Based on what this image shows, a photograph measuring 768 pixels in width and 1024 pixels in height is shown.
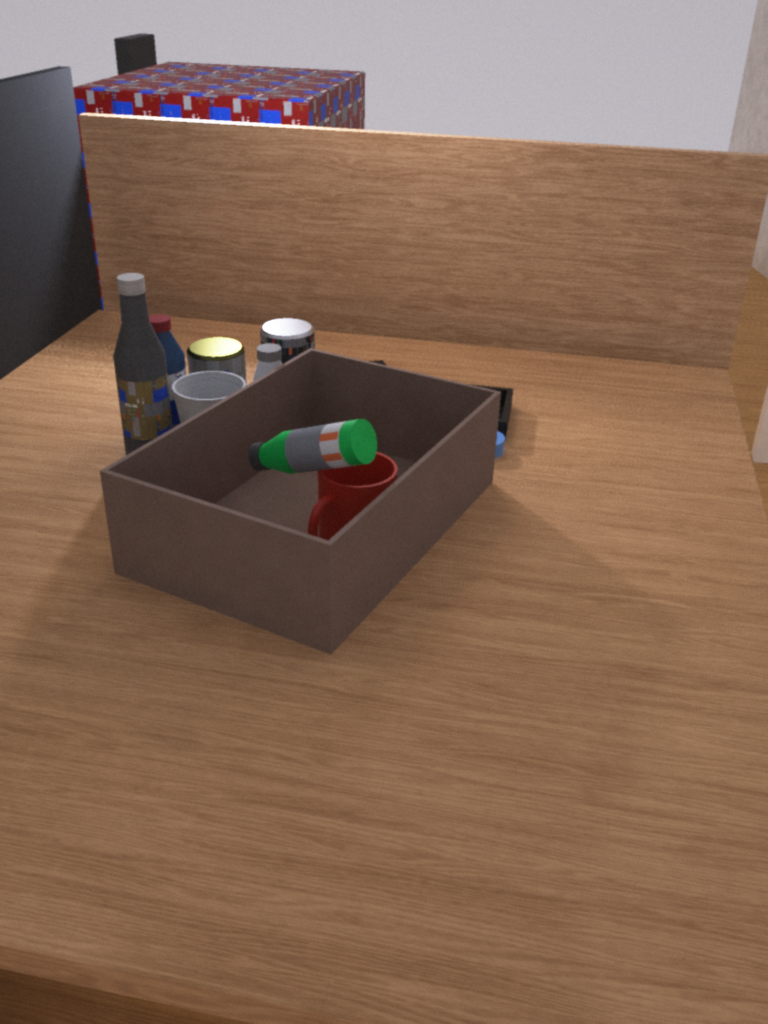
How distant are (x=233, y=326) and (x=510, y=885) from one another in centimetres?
115.7

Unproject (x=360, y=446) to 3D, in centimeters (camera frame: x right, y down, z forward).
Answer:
(-2.3, -6.4, 93.7)

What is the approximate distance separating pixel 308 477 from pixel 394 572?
0.25 metres

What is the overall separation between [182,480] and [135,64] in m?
3.13

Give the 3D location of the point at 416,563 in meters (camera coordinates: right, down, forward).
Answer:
(0.034, 0.054, 1.018)

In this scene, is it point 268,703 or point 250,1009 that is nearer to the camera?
point 250,1009

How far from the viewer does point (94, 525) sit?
106.8 centimetres

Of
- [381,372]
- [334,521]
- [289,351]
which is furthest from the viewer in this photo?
[289,351]

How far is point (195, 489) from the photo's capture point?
1067mm

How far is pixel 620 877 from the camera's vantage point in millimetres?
682

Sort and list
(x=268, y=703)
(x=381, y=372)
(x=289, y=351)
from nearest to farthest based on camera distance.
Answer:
1. (x=268, y=703)
2. (x=381, y=372)
3. (x=289, y=351)

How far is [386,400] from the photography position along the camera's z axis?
3.902 feet

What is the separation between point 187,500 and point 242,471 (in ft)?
0.85

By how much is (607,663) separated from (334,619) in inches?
10.00

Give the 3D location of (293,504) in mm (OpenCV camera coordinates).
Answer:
(-105, -9, 1112)

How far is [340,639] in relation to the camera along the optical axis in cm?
89.5

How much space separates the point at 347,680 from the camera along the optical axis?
0.85 metres

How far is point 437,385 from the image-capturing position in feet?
3.75

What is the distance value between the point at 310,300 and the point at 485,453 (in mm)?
649

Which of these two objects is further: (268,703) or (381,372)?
(381,372)

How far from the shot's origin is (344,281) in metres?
1.62

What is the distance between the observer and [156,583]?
96.3 cm

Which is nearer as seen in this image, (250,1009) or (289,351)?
(250,1009)
